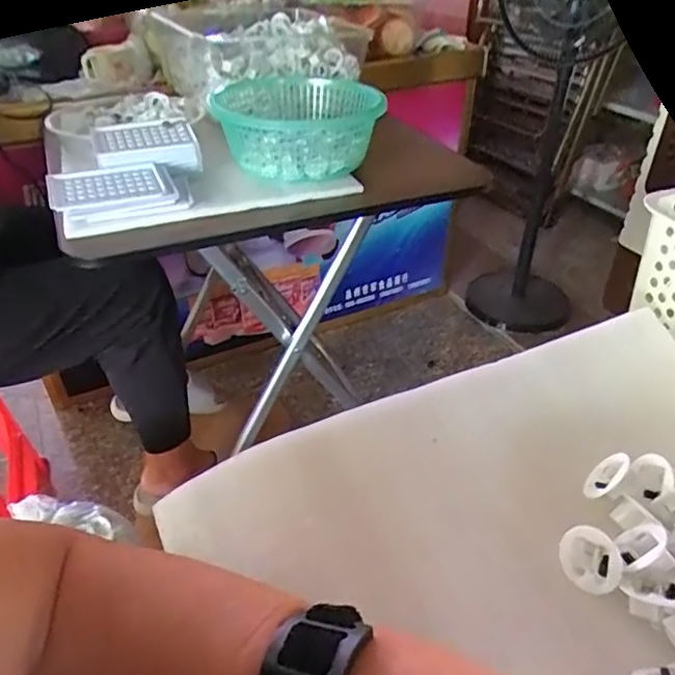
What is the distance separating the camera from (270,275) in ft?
4.809

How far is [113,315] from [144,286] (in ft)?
0.285

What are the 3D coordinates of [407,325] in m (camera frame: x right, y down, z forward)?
(0.210, -0.036, 1.747)

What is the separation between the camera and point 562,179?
2106 mm

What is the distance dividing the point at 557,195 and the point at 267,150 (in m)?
1.651

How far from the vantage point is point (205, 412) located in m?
1.309

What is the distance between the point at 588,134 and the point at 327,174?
6.180 feet

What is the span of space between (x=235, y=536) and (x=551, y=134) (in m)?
1.864

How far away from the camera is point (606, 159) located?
7.603 ft

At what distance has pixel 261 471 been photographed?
361 millimetres

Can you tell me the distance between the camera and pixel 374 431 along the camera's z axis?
368mm

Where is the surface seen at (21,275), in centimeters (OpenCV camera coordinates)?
(-40.8, -8.0, 75.1)

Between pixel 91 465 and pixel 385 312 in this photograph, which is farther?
pixel 385 312

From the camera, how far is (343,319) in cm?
169.8

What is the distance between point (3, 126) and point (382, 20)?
0.834 metres

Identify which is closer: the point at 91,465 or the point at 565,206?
the point at 91,465

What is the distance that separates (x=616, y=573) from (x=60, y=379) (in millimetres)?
1305

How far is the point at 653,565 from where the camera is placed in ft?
0.959

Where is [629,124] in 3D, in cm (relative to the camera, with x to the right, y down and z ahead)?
(115.5, -84.3, 230.4)

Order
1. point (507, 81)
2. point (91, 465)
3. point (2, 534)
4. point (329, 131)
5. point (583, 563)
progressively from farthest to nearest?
point (507, 81) → point (91, 465) → point (329, 131) → point (583, 563) → point (2, 534)

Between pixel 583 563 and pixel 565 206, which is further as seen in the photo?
pixel 565 206

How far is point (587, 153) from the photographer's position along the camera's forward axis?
2.301 meters

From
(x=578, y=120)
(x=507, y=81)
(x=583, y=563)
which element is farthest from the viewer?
(x=507, y=81)
